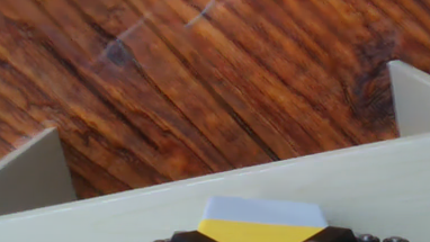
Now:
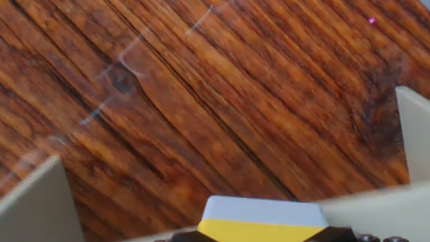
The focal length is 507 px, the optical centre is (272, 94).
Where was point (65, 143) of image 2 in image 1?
[61, 114]
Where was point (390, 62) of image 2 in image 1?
[383, 35]
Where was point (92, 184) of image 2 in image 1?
[88, 154]
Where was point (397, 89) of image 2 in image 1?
[390, 62]
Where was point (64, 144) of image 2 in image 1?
[60, 115]
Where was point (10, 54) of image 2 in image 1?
[6, 26]
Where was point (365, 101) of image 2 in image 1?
[357, 75]
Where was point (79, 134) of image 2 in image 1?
[74, 105]
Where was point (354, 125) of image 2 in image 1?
[347, 98]
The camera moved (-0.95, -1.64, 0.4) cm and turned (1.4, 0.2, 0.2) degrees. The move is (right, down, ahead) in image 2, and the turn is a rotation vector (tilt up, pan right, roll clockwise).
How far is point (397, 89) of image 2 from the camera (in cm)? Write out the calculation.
Match in image 1: (390, 62)
Lens distortion: small
Without the rotation = (390, 62) rotated by (-1.4, -0.2, -0.2) degrees = (388, 74)
Shift in y = 74 - 89 = -15 px
Pixels from centre = 74 - 94 = -20 px
Depth = (focal length × move down - pixels from centre × move ahead) / shift = (507 × (-1.64) - (-20) × 0.4) / (-15) = (-831.48 - (-8)) / (-15) = -823.48 / (-15) = 54.9 cm
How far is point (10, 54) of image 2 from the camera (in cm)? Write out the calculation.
Match in image 1: (6, 26)
Lens distortion: small
Without the rotation = (6, 26) rotated by (-1.4, -0.2, -0.2) degrees = (4, 39)
Shift in y = 39 - 54 = -15 px
Pixels from centre = 39 - 94 = -55 px
Depth = (focal length × move down - pixels from centre × move ahead) / shift = (507 × (-1.64) - (-55) × 0.4) / (-15) = (-831.48 - (-22)) / (-15) = -809.48 / (-15) = 54.0 cm
